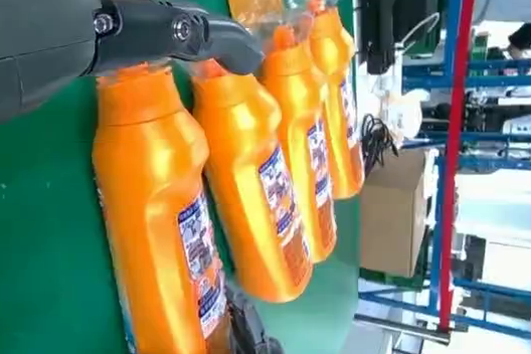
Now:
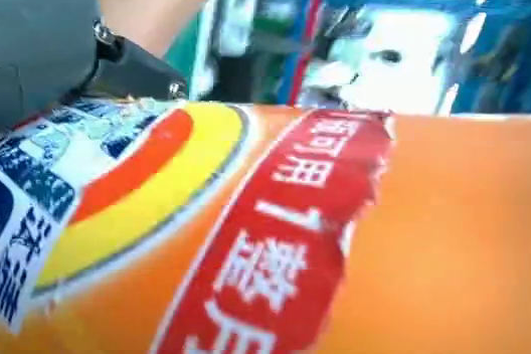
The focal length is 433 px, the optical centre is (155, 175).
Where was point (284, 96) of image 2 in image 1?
out of view
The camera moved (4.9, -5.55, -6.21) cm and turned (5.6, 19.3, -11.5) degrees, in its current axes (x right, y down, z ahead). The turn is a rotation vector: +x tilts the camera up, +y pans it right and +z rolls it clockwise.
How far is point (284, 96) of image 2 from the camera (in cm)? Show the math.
In image 1: out of view, so can't triangulate
Estimated depth ≈ 212.9 cm
